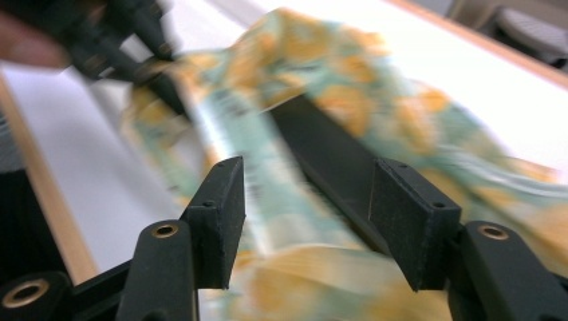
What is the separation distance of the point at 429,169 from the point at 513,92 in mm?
232

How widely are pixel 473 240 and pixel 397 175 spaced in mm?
30

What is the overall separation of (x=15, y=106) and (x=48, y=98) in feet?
0.091

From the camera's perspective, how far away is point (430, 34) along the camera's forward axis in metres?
0.409

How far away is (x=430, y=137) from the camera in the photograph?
19.6 cm

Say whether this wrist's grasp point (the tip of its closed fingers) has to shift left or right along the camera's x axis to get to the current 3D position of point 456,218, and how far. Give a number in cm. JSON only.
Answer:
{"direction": "right", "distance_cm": 3.3}

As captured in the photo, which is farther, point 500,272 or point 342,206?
point 342,206

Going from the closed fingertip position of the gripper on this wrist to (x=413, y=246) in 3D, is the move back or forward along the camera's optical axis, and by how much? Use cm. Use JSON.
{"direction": "back", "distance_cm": 3.5}

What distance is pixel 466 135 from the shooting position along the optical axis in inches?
7.32

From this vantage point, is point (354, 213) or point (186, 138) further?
point (186, 138)

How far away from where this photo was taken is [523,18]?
1.480 meters

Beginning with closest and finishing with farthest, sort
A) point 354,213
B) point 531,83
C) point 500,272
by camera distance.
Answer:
point 500,272
point 354,213
point 531,83

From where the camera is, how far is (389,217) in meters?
0.091

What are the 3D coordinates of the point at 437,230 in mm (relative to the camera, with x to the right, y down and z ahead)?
(38, 17, 71)

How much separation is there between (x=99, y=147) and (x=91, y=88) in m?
0.085

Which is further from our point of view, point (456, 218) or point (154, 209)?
point (154, 209)

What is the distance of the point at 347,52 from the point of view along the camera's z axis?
8.58 inches

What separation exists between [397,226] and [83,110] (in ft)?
1.003

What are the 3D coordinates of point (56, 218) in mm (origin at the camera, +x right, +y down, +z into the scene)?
(-170, 44, 216)

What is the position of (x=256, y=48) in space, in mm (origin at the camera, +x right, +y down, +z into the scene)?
(-19, -79, 206)

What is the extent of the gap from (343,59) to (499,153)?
121 mm

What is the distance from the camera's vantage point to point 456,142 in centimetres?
18.8

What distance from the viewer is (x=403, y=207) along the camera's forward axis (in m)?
0.082

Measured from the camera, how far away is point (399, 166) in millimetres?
93

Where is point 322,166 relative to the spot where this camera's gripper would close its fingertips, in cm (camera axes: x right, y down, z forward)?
(1.6, -0.2, 7.7)

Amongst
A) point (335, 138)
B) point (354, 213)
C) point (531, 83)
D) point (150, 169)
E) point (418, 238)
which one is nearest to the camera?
point (418, 238)

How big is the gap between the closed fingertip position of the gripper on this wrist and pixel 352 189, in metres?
0.077
